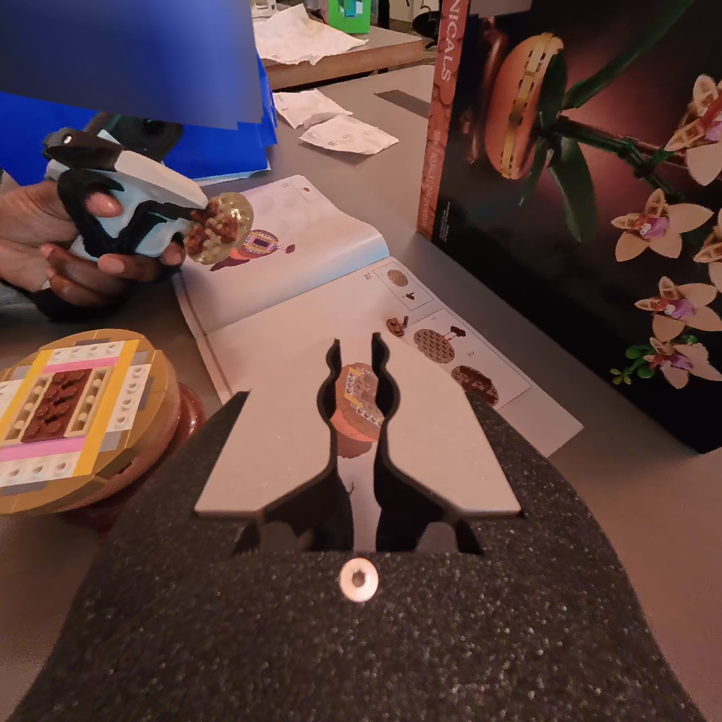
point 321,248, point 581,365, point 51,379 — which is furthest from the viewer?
point 321,248

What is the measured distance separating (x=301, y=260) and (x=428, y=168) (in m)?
0.128

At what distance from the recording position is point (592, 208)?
0.537 ft

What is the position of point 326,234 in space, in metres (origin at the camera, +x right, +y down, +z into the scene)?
(-0.032, -0.120, 0.296)

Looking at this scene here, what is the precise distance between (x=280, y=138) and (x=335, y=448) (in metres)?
0.520

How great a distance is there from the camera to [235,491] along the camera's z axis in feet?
0.217

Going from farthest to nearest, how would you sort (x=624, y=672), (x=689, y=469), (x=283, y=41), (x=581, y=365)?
(x=283, y=41), (x=581, y=365), (x=689, y=469), (x=624, y=672)

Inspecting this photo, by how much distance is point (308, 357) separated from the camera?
10.9 cm

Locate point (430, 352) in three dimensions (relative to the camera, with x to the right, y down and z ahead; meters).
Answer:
(0.049, -0.006, 0.220)

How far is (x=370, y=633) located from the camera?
0.044 m

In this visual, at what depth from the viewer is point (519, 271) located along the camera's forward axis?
0.728 ft

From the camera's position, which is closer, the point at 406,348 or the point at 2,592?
the point at 406,348

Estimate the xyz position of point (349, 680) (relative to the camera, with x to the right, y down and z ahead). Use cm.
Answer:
(-0.1, 4.0, 4.0)

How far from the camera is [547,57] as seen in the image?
0.154 meters

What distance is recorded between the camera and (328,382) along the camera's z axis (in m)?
0.097

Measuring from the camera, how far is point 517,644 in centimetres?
4.3

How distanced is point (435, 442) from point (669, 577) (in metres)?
0.155

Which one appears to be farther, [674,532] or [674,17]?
[674,532]

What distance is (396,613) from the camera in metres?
0.046

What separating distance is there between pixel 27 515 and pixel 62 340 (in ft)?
0.266

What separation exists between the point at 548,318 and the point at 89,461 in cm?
25.9

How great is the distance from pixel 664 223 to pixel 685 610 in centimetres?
16.8

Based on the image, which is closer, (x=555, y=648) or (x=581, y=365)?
(x=555, y=648)
